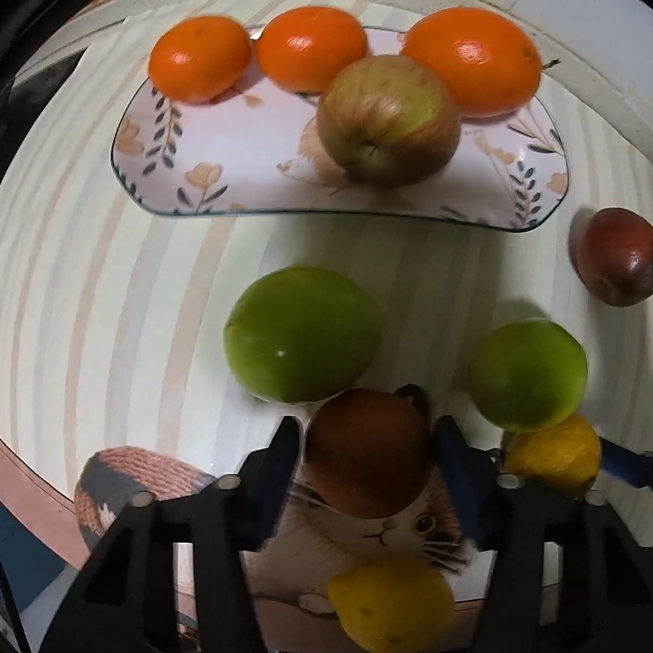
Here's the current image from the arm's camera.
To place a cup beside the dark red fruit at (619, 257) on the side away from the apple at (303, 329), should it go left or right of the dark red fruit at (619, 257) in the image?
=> Right
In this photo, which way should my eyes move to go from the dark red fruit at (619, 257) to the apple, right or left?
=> Left
